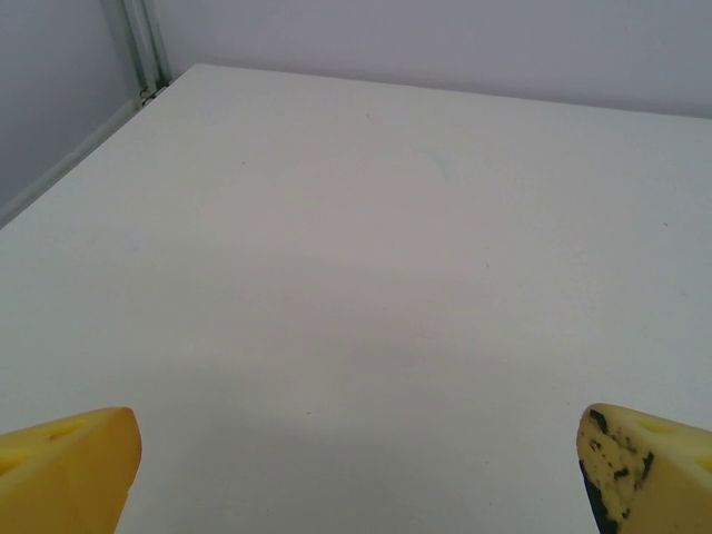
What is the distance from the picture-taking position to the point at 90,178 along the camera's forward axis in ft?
0.969

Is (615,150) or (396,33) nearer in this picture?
(615,150)

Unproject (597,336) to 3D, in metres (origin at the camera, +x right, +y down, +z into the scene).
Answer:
(0.121, 0.034, 0.214)

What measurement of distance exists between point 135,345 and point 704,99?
1.680 ft

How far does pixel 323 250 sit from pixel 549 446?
0.147 meters

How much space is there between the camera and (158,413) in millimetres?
179

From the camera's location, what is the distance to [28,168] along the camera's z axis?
0.350 metres

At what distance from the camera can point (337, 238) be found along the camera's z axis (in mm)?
258

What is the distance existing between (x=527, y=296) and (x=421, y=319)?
0.201ft

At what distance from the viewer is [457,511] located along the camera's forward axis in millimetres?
157

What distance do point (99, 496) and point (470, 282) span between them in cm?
19.5

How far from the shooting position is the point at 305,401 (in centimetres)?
18.5

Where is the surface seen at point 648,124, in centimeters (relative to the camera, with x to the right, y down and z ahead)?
(25.8, -12.4, 37.6)

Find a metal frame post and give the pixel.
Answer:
(146,46)

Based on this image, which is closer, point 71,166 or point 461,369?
point 461,369

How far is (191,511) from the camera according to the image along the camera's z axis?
154mm

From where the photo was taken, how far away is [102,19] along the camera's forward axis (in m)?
0.410

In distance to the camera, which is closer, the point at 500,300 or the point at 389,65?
the point at 500,300
